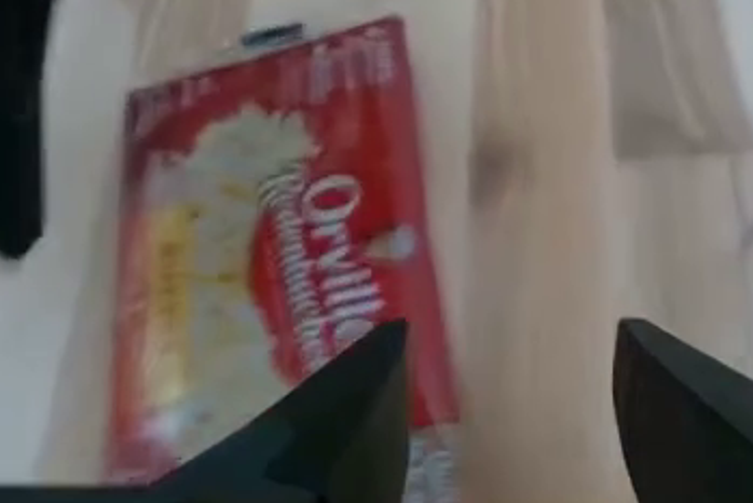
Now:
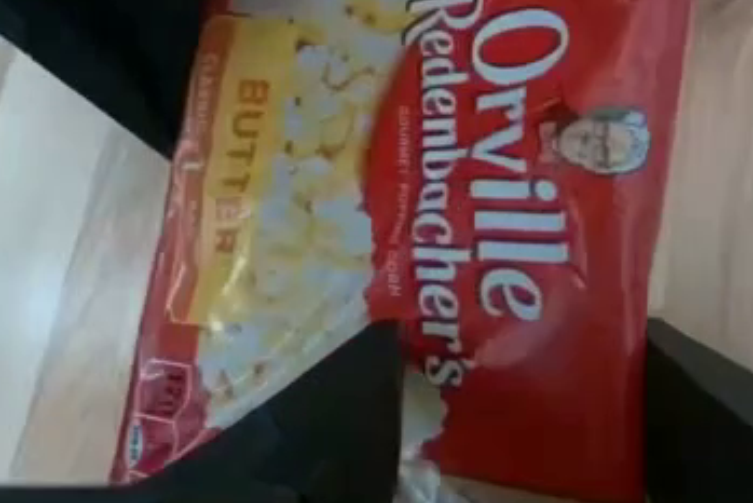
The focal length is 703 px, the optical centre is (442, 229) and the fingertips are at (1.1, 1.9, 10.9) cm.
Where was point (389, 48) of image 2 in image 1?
[252, 210]
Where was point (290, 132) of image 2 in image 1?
[197, 271]
